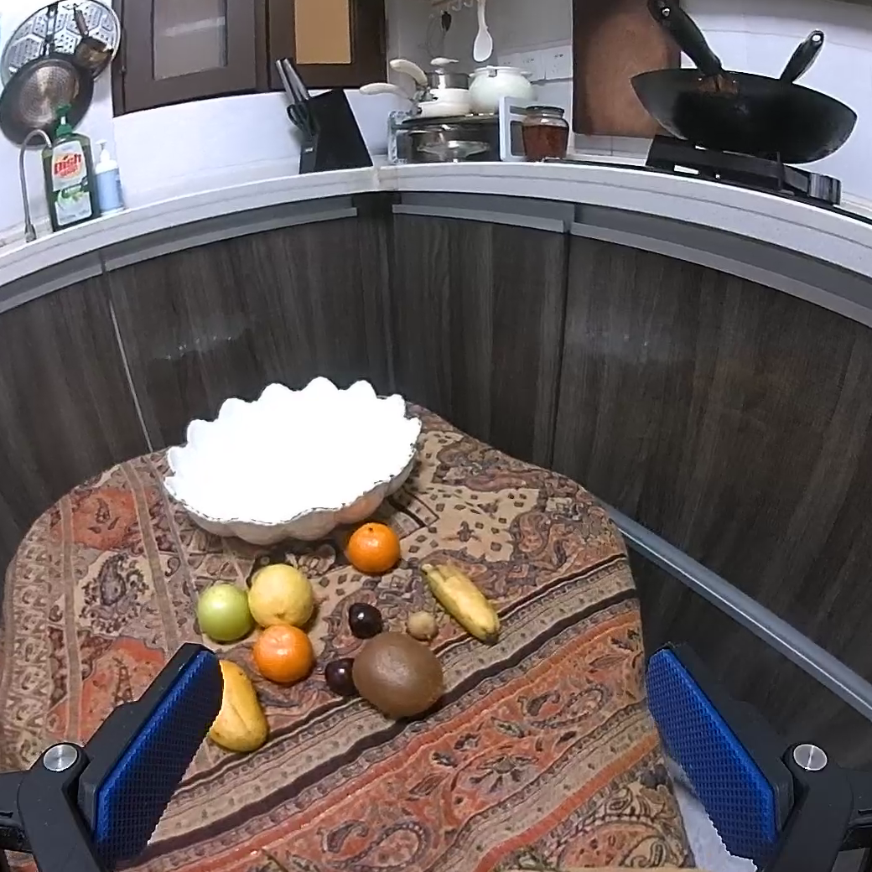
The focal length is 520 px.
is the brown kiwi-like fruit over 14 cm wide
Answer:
nope
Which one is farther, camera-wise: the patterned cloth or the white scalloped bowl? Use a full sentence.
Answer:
Of the two, the patterned cloth and the white scalloped bowl, the farther is the white scalloped bowl.
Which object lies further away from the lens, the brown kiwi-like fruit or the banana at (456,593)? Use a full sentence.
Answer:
Between the brown kiwi-like fruit and the banana at (456,593), the object deeper in the scene is the banana.
